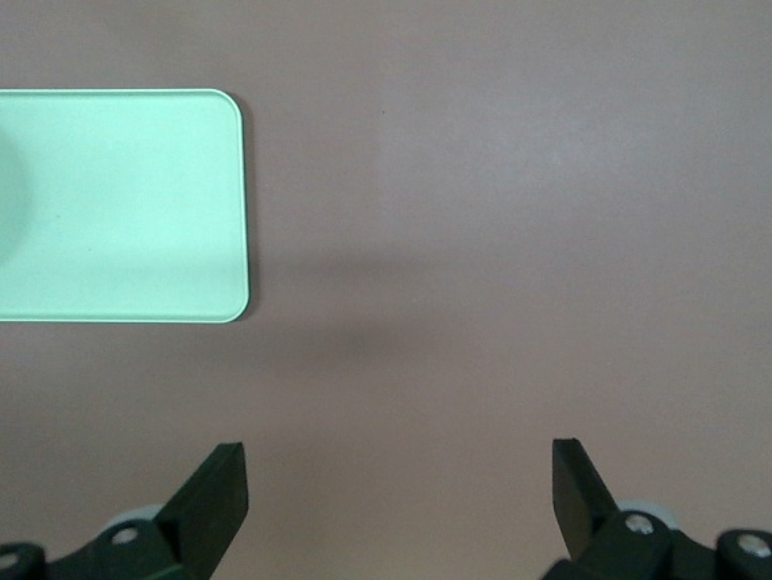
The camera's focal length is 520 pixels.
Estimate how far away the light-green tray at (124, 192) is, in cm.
60.4
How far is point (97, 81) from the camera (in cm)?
58.5
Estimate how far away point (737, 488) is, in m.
0.63
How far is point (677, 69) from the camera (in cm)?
56.5
